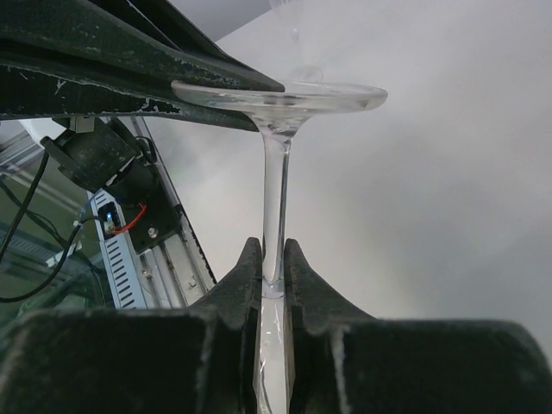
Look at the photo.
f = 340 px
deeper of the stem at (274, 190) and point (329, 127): Point (329, 127)
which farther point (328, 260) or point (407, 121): Point (407, 121)
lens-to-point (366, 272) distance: 38 centimetres
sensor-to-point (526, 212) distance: 37 centimetres
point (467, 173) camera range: 40 centimetres
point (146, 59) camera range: 10 centimetres
